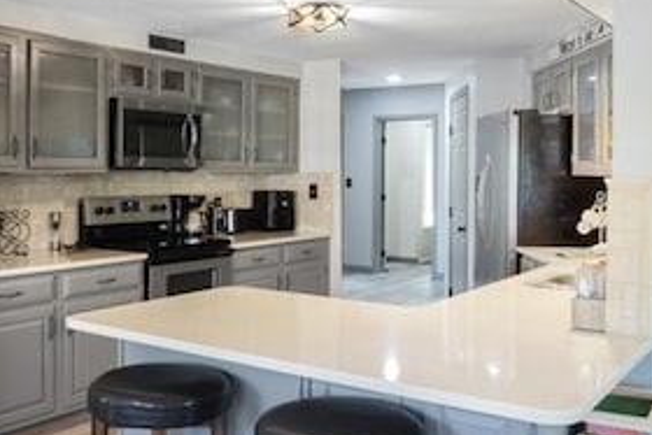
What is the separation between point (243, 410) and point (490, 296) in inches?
44.8

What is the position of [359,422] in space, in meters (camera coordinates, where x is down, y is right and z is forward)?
(0.50, 0.08, 1.91)

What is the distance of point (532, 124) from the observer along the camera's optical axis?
5242mm

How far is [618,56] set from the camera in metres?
2.39

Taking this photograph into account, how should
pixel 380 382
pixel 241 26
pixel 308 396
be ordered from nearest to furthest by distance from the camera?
1. pixel 380 382
2. pixel 308 396
3. pixel 241 26

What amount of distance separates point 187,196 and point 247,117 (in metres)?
0.78

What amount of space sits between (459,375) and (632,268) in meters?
0.78

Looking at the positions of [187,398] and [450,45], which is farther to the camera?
[450,45]

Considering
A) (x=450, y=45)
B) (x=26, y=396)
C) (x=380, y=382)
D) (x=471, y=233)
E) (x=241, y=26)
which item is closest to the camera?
(x=380, y=382)

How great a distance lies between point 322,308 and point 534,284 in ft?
3.76

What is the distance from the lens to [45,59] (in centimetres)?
408

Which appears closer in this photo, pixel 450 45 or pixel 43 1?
pixel 43 1

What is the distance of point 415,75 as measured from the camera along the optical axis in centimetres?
767

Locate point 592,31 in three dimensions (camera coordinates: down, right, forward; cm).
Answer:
(-112, 157, 463)

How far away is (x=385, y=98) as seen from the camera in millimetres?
9373

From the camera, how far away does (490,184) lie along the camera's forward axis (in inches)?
242

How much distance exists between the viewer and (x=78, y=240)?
4.61 meters

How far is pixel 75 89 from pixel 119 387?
2.62m

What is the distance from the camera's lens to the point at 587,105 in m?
4.56

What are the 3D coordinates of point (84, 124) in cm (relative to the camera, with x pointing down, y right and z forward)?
(-55, -144, 435)

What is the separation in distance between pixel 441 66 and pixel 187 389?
5.34 meters

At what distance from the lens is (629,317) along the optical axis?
7.77ft
